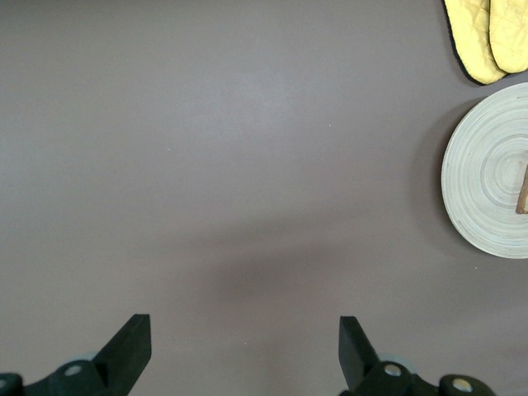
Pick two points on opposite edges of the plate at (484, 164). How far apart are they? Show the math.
Real span ~ 26.2 cm
Edge pixels: (484, 99), (484, 251)
Span in the image = 251 - 99 = 152 px
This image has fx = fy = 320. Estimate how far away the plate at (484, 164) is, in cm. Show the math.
Distance = focal length * real span / span in the image = 320 * 26.2 / 152 = 55.2 cm
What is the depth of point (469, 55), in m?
0.521
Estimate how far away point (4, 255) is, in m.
0.572
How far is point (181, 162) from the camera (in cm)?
55.3
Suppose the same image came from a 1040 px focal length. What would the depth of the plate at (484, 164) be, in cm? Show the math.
Distance = focal length * real span / span in the image = 1040 * 26.2 / 152 = 179.3 cm
